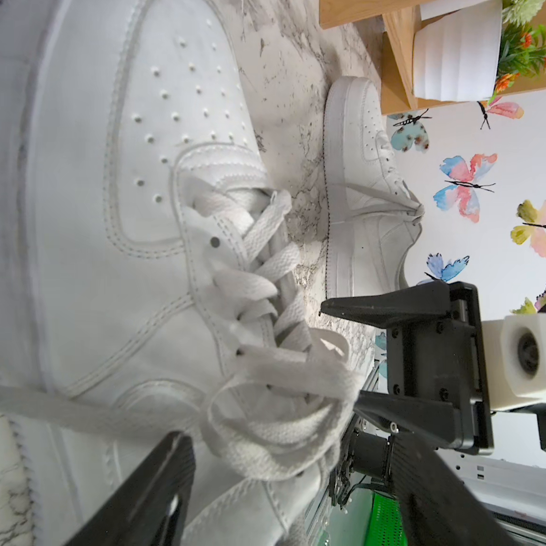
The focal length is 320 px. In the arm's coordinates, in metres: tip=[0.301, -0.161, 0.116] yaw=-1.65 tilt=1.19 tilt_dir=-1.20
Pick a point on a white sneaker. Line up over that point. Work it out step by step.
White sneaker: pixel (375, 211)
Spot straight below the gripper: (262, 438)
Error right in the picture ≈ 0.307 m
Error up in the picture ≈ 0.097 m
Picture right, in the arm's axes = (cos(yaw), sin(yaw)) = (cos(-1.65), sin(-1.65)) = (-0.079, -0.997)
Picture up, in the arm's axes = (-sin(yaw), cos(yaw)) = (0.997, -0.079)
Move = error right · picture right + error up · picture up = 0.307 · (-0.079, -0.997) + 0.097 · (0.997, -0.079) = (0.072, -0.314) m
New position = tip + move = (0.301, -0.161) + (0.072, -0.314) = (0.373, -0.475) m
Distance to move = √(0.072² + (-0.314)²) = 0.322 m
Lined up before the move (within 0.02 m)? 0.322 ≥ 0.02, so no
